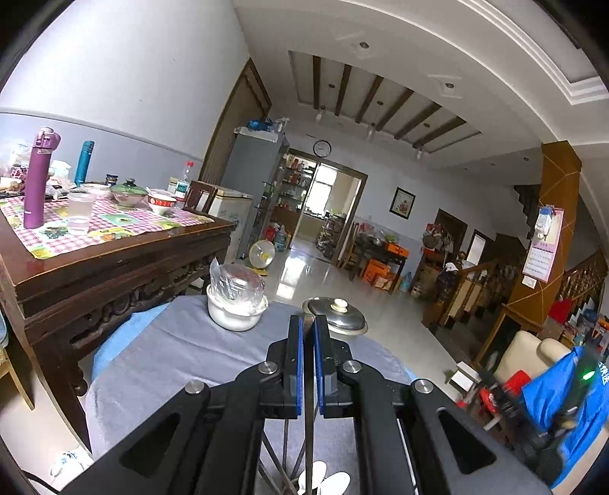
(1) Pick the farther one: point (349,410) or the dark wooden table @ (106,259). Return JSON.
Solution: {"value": "dark wooden table @ (106,259)"}
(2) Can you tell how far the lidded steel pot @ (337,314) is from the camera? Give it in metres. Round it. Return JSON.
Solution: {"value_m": 0.69}
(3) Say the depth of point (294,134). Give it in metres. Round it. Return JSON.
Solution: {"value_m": 4.46}
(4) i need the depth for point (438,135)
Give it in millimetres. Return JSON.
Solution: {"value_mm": 2785}
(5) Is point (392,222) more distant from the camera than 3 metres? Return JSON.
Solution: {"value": true}
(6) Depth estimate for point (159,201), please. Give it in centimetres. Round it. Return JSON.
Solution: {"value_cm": 71}
